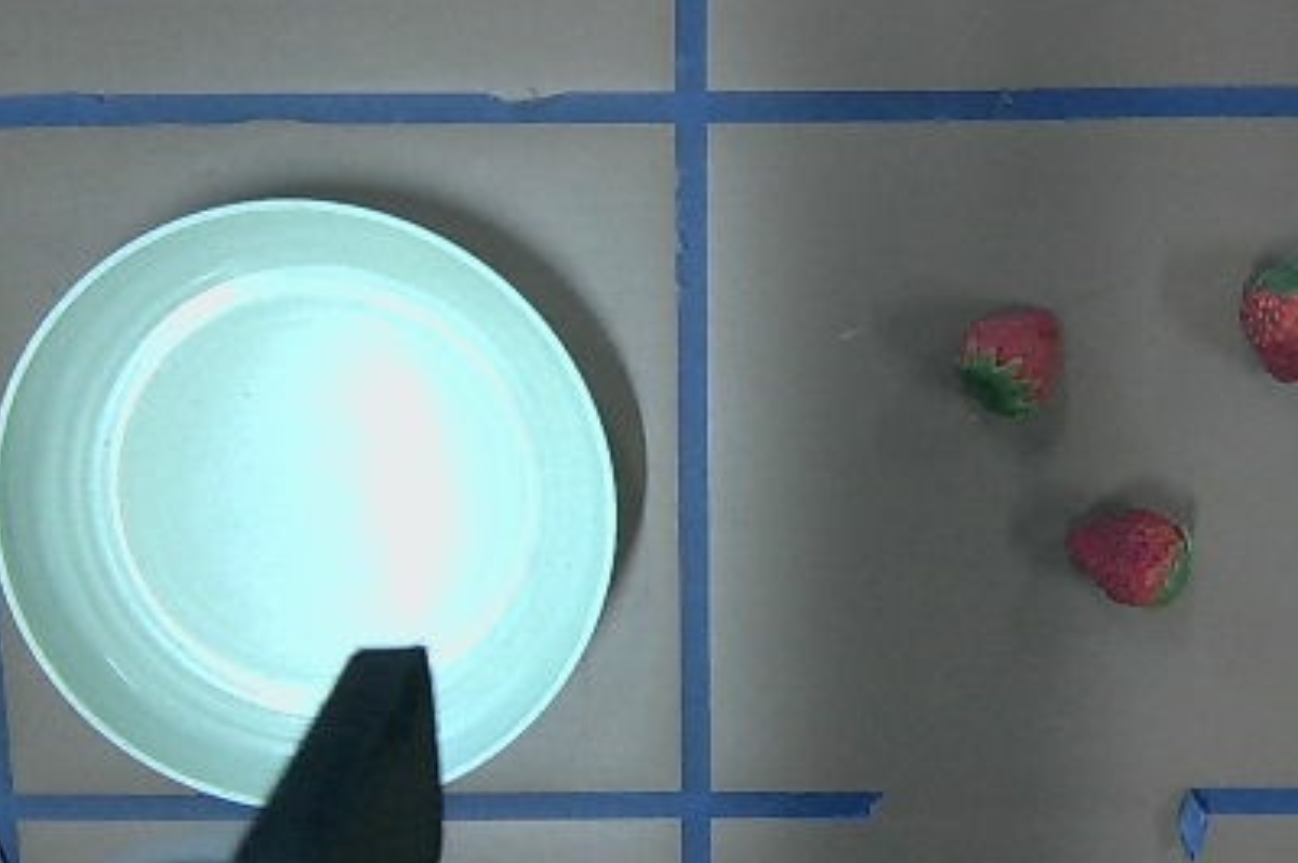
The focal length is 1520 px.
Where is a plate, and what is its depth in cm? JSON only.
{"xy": [293, 436], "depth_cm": 49.1}
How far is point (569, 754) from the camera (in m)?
0.51
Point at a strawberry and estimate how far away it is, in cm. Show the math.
Location: (1296, 303)
Opposite edges: (1293, 264), (1293, 381)
Size in the image = 381 - 264 = 117 px
Real size: about 3.6 cm
Distance = focal length * real size / size in the image = 1520 * 3.6 / 117 = 46.8 cm
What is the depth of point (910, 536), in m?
0.50
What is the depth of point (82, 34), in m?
0.47
